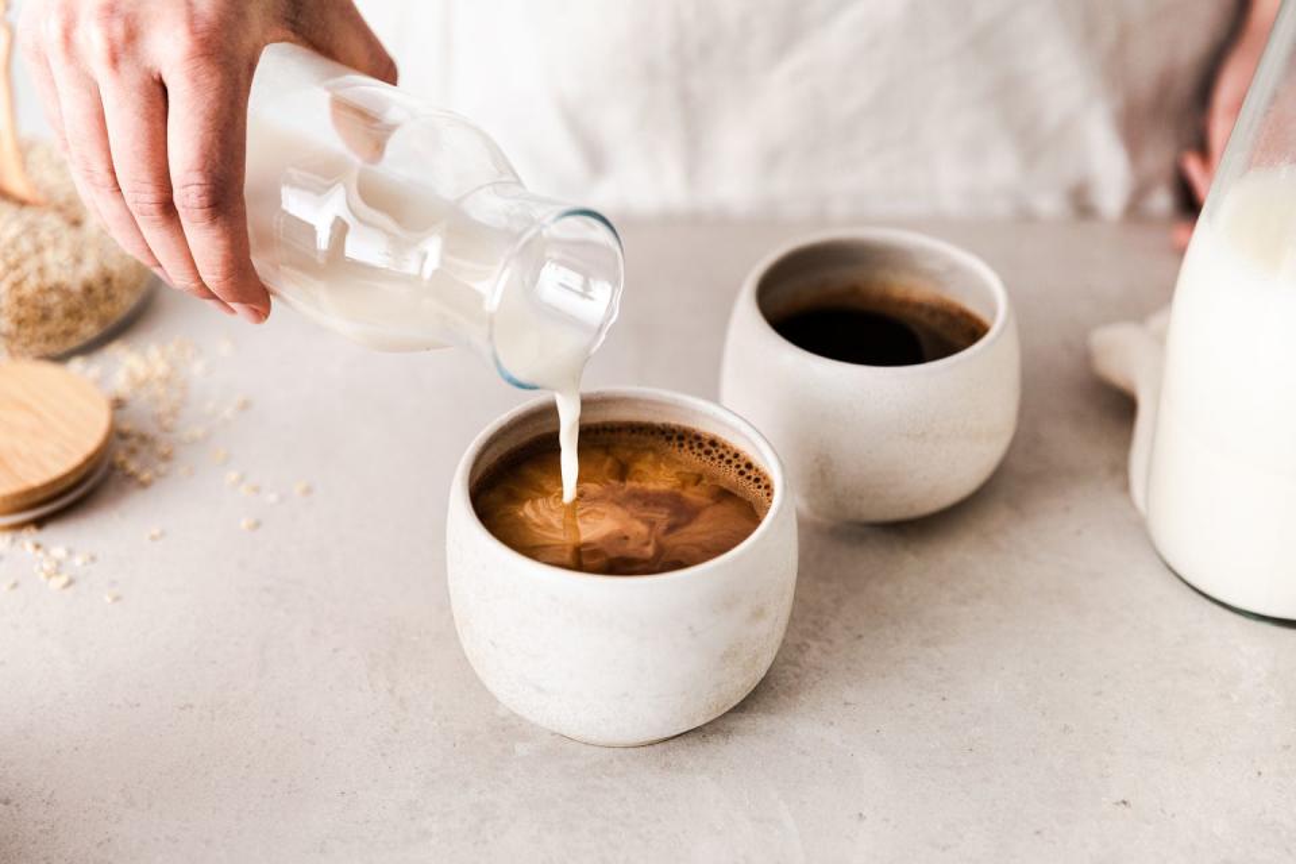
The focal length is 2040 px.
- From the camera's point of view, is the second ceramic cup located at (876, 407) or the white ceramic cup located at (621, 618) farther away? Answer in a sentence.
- That would be the second ceramic cup.
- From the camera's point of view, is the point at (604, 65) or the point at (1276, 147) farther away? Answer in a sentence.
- That would be the point at (604, 65).
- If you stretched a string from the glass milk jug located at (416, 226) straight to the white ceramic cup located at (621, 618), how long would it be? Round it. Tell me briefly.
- Looks like 11 centimetres.
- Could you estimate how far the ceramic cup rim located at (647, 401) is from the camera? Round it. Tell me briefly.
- Approximately 59 centimetres.
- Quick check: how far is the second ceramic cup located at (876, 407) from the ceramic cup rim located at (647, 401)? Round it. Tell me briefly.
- Roughly 7 centimetres in a straight line.
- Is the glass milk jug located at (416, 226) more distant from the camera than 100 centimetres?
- nope
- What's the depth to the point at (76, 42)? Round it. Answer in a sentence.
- It's about 55 centimetres away.
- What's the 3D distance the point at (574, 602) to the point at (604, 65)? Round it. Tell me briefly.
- About 34 centimetres.
